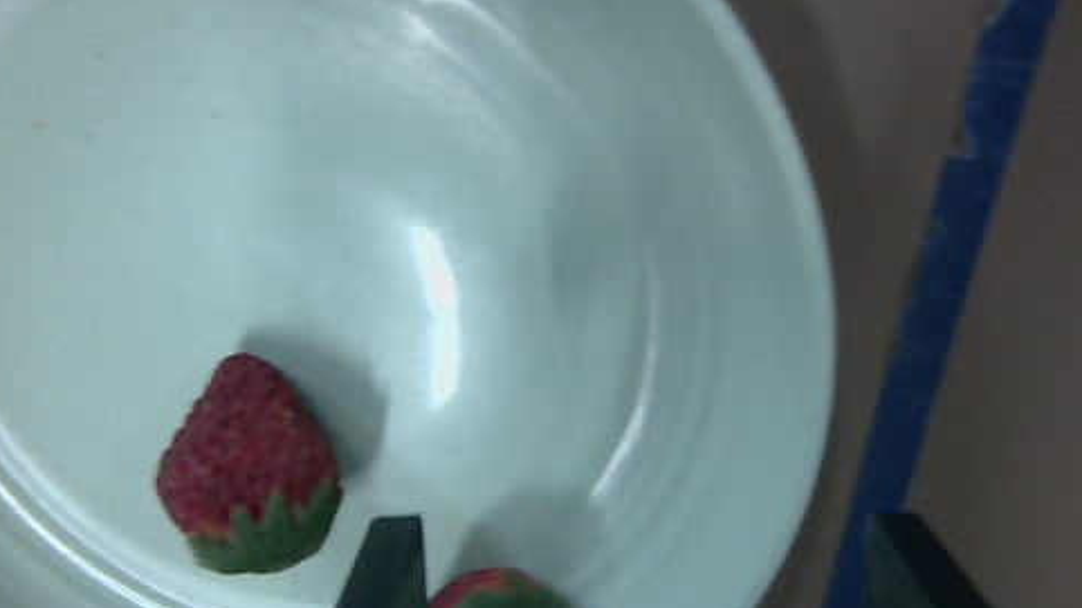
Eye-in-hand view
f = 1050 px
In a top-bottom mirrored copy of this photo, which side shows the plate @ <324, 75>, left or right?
left
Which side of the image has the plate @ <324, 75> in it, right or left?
left
